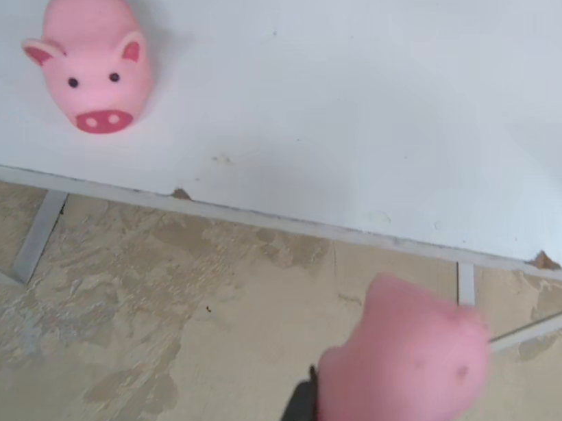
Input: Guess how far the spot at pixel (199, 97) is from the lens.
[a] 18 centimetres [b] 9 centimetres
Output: a
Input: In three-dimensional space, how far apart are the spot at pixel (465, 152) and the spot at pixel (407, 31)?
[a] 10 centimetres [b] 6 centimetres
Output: b
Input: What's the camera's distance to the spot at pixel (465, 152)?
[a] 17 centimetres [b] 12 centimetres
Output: a
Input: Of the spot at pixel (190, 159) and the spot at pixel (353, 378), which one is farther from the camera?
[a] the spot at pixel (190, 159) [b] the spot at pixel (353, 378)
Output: a
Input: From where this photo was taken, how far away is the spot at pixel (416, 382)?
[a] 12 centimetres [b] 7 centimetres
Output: b
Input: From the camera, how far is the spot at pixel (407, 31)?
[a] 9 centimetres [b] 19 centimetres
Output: b
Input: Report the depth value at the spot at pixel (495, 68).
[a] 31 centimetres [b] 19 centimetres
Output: b
